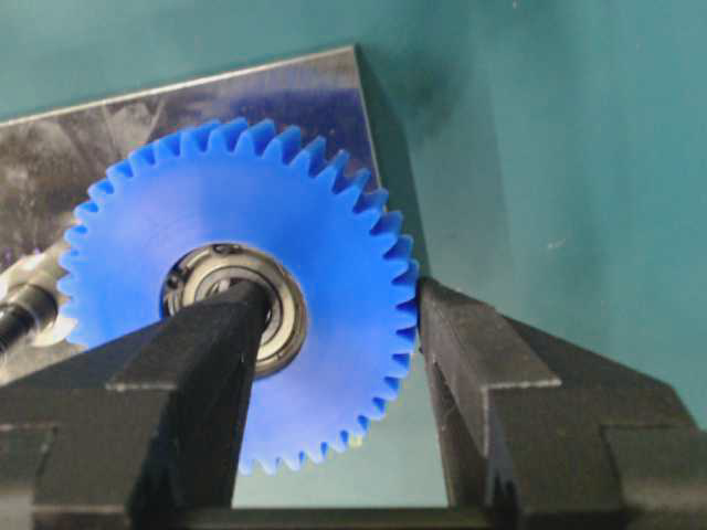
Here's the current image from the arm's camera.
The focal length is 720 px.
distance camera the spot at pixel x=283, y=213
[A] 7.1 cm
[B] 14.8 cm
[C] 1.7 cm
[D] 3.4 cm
[B] 14.8 cm
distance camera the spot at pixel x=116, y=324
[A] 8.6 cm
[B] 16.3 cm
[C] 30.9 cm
[B] 16.3 cm
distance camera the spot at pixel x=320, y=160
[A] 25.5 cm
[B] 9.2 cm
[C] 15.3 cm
[C] 15.3 cm
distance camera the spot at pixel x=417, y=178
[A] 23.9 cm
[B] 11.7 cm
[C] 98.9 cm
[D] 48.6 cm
[A] 23.9 cm
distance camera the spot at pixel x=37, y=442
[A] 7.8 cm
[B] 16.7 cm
[A] 7.8 cm
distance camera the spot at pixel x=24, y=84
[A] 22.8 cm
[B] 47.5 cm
[A] 22.8 cm
